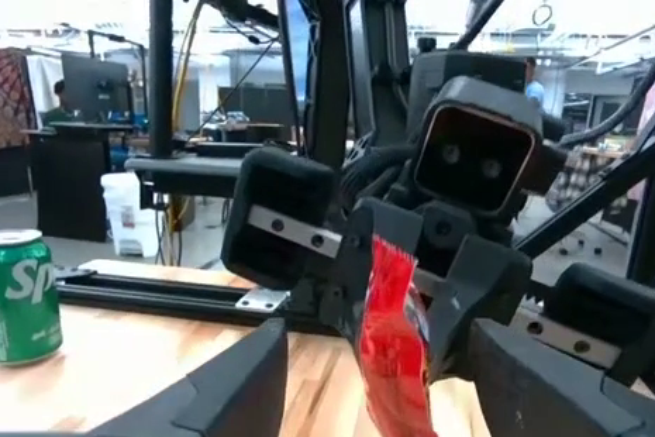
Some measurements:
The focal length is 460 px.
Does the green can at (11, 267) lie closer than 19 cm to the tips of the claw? No.
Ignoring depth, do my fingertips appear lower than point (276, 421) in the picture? No.
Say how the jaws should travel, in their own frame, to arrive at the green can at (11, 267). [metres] Left by 0.305 m, then down by 0.091 m, then forward by 0.281 m.
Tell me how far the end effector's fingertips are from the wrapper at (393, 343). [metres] 0.008 m.
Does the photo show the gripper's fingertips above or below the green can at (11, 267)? Below.
